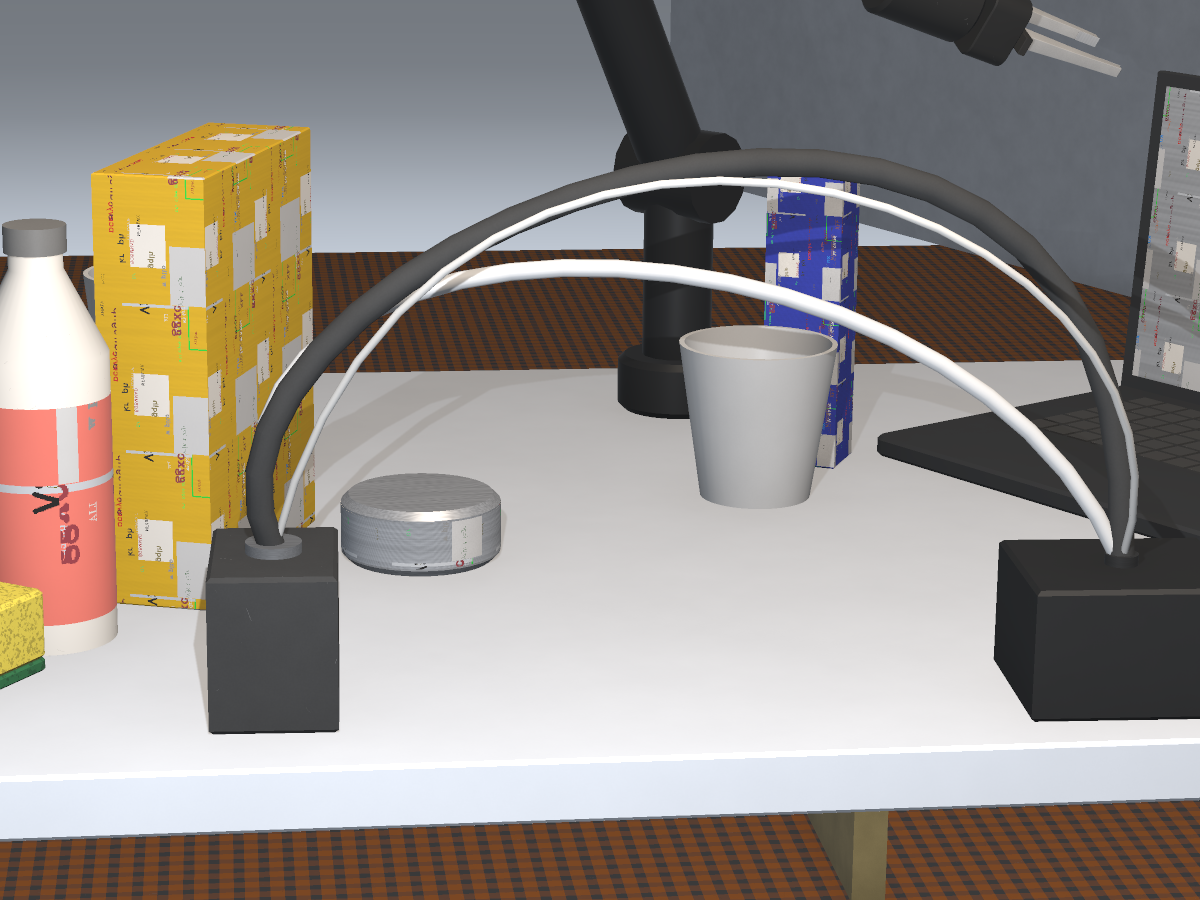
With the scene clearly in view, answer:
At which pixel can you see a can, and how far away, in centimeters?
(420, 524), 159.6 centimeters

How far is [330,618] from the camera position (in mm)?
1362

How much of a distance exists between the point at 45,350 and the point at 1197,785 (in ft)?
1.863

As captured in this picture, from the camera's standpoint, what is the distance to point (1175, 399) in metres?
1.952

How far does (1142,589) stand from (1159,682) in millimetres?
45

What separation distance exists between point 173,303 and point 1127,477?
0.469 m

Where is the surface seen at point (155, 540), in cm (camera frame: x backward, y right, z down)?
(-154.2, -22.3, 4.5)

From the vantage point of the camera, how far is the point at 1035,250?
54.71 inches

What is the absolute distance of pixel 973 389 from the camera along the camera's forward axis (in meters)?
1.406

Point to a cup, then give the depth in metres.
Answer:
(756, 411), 1.715 metres

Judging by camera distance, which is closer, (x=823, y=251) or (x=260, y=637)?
(x=260, y=637)

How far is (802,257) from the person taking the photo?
179.9 cm

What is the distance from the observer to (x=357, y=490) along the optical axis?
5.371 ft

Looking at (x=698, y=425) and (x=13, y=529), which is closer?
(x=13, y=529)

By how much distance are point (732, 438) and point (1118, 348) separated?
3.752 meters

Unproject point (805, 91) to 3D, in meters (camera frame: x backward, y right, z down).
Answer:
(-6.614, 0.442, -0.771)

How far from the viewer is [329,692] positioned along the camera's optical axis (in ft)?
4.496

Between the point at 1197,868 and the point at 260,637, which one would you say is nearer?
the point at 260,637

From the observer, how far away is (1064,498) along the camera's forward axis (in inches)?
68.39
